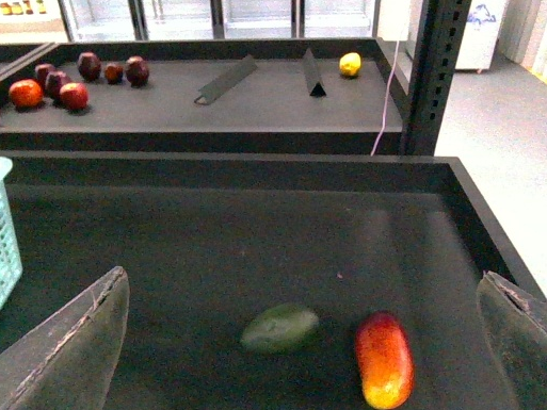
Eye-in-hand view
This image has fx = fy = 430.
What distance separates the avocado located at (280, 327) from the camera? approximately 51.5 centimetres
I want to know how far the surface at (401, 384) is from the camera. approximately 45.8 centimetres
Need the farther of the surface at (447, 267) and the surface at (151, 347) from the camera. the surface at (447, 267)
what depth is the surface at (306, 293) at approximately 61.5 centimetres
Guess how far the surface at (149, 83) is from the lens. approximately 133.0 centimetres
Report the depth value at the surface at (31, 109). approximately 119.7 centimetres
